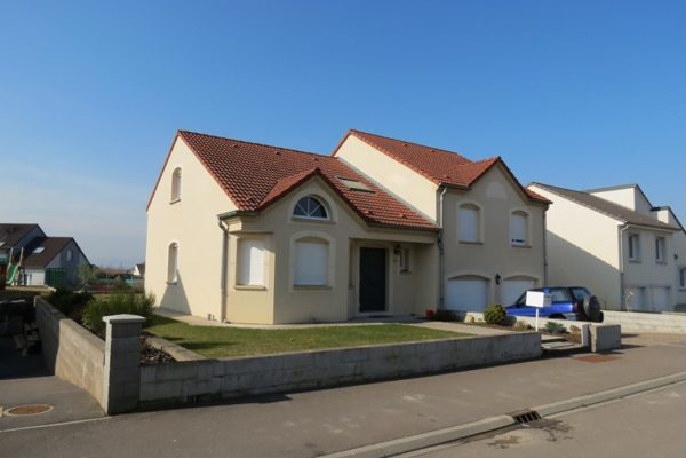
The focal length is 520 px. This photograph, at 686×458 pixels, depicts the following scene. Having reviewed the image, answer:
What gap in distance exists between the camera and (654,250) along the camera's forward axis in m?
30.5

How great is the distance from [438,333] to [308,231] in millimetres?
5052

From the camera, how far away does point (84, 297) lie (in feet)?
56.4

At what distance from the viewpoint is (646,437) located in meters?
6.80

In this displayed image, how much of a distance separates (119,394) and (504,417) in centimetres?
549

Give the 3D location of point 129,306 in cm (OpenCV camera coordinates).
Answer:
(-523, 189, 1279)

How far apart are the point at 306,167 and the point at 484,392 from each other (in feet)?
44.6

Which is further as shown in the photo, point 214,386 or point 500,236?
point 500,236

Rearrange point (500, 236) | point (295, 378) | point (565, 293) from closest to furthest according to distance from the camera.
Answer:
point (295, 378), point (565, 293), point (500, 236)

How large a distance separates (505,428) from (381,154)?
641 inches

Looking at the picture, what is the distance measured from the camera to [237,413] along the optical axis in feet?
24.3

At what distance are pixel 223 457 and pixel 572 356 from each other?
10887 millimetres

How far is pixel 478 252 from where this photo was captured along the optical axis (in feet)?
68.1

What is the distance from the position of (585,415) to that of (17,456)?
305 inches

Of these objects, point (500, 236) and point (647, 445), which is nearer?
point (647, 445)

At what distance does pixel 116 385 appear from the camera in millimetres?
7211

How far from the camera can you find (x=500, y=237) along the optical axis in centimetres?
2167

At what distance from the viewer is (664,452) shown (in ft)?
20.1

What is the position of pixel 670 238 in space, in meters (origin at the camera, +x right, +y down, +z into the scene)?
(20.14, 0.60, 32.03)

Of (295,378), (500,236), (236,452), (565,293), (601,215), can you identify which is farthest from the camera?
(601,215)

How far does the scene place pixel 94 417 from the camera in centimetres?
709

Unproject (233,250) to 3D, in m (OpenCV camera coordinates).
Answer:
(-3.35, 0.65, 15.98)
